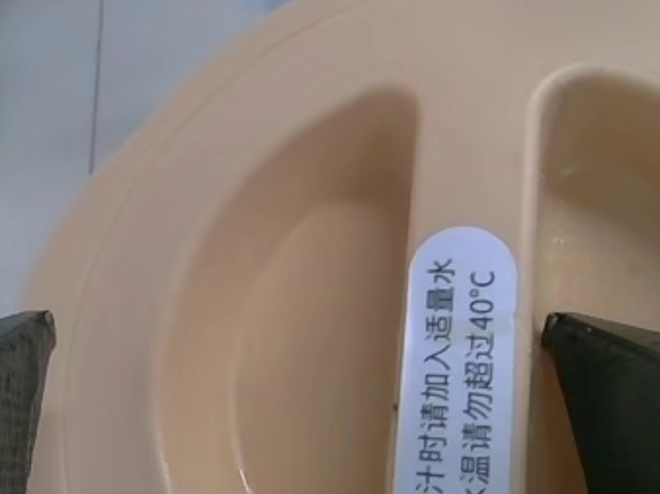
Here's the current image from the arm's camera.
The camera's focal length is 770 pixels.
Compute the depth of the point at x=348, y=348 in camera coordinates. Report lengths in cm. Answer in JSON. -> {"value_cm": 11.3}
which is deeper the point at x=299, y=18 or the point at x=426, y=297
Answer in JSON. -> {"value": "point at x=299, y=18"}
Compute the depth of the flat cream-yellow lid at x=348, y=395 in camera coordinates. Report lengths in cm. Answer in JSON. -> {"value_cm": 11.1}
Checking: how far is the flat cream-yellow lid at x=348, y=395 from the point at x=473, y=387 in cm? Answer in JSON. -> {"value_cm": 2.4}
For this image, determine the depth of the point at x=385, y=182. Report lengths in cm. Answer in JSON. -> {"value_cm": 11.7}
